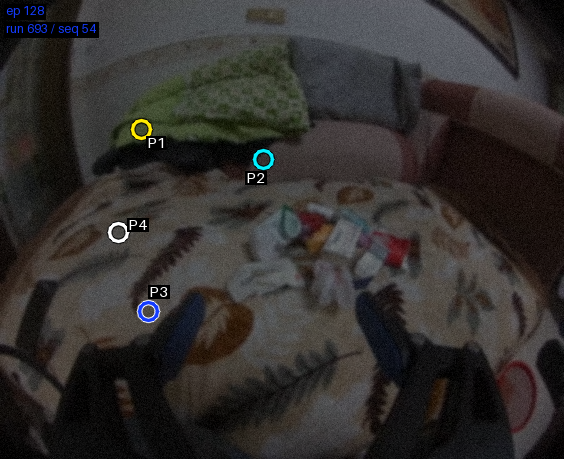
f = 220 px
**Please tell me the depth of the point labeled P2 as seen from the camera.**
Around 68 centimeters.

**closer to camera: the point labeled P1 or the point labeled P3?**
The point labeled P3.

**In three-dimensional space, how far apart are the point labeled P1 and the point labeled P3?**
Around 59 centimeters.

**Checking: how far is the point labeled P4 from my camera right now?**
Around 38 centimeters.

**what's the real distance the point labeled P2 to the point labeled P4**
Around 49 centimeters.

